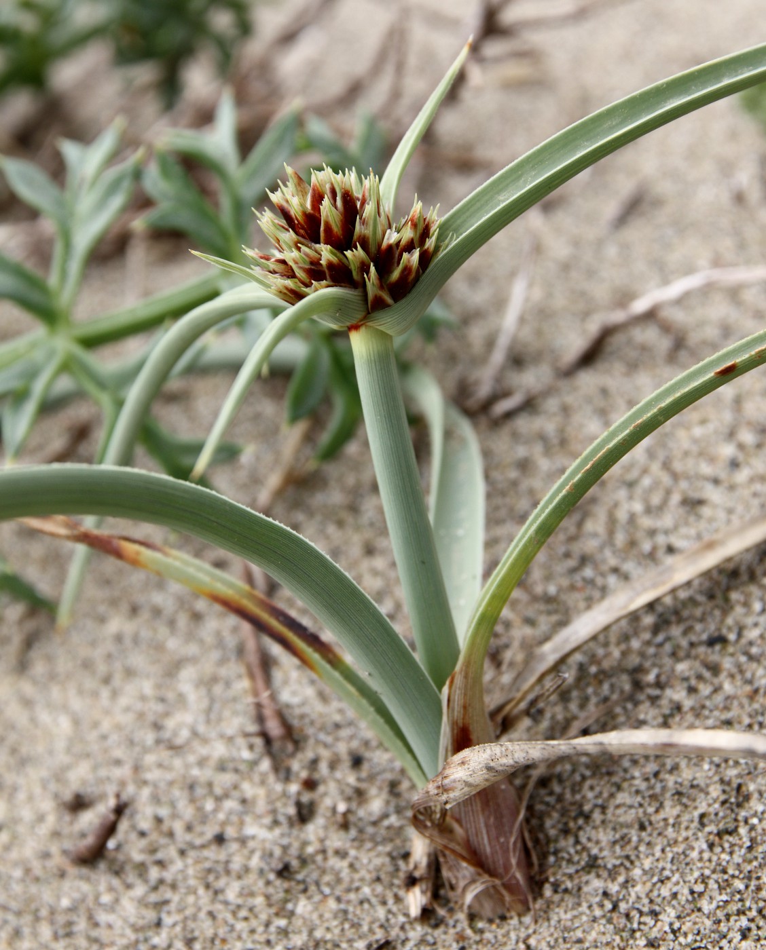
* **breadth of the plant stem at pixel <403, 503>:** 0.6cm
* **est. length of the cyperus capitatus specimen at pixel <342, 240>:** 2.5cm
